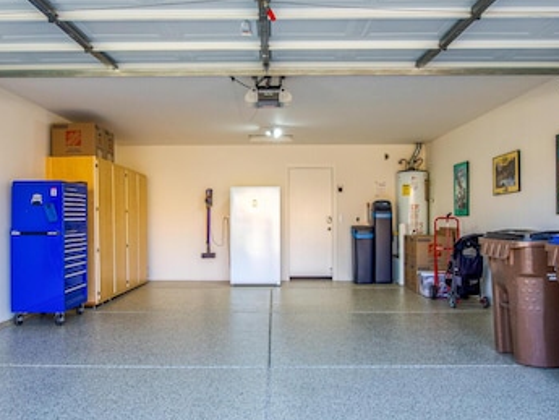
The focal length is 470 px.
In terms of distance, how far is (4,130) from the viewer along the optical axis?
4.93 meters

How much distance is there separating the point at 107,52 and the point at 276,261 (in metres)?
5.01

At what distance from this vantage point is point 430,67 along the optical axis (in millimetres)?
4085

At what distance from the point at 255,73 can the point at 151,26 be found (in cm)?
105

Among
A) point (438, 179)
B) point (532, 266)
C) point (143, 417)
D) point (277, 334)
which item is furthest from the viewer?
point (438, 179)

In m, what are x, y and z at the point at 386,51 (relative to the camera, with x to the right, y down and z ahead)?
(0.83, -1.24, 3.76)

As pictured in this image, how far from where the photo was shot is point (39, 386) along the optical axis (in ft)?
10.4

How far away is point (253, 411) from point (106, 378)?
1.22 m

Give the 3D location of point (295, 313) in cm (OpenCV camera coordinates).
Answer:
(19, 125, 566)

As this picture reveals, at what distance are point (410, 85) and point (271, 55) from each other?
1669 millimetres

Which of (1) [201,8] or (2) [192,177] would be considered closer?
(1) [201,8]

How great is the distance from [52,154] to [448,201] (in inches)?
226

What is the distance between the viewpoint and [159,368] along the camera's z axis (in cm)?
355

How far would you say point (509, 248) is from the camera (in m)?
3.69

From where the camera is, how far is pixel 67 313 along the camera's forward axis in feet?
18.3

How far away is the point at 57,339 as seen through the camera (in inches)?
175

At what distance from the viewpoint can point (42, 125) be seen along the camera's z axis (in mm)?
5744

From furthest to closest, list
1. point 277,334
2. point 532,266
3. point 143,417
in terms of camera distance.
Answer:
point 277,334 → point 532,266 → point 143,417

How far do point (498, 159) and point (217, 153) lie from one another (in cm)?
466

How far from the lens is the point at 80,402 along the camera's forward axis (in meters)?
2.88

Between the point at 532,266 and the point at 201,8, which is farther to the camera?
the point at 532,266

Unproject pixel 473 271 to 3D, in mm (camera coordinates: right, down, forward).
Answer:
(2544, 814, 6264)

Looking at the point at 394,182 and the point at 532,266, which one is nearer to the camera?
the point at 532,266
